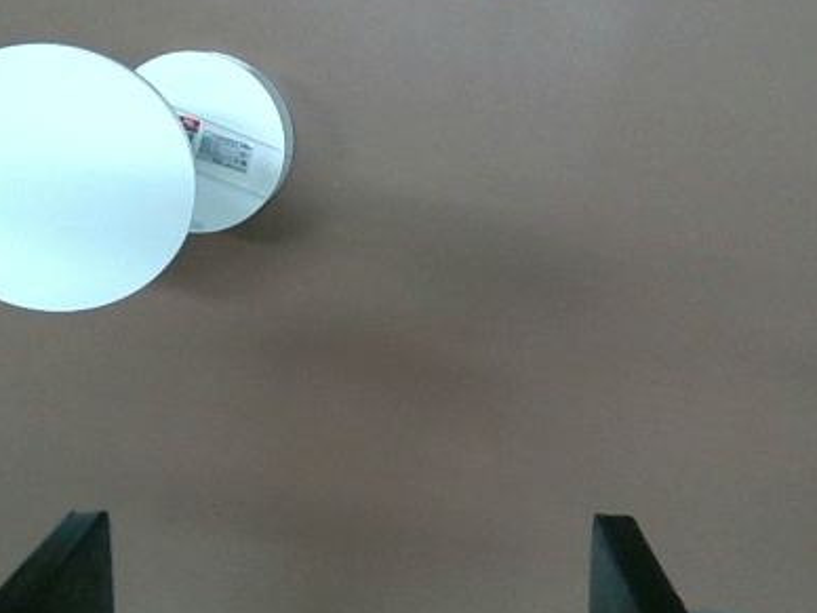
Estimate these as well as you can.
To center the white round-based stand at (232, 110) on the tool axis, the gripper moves 0.10 meters to the left and 0.10 meters up.
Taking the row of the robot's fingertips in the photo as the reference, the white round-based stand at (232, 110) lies above it.
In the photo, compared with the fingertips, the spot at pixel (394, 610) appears lower.
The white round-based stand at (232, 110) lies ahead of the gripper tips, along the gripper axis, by 0.37 meters.
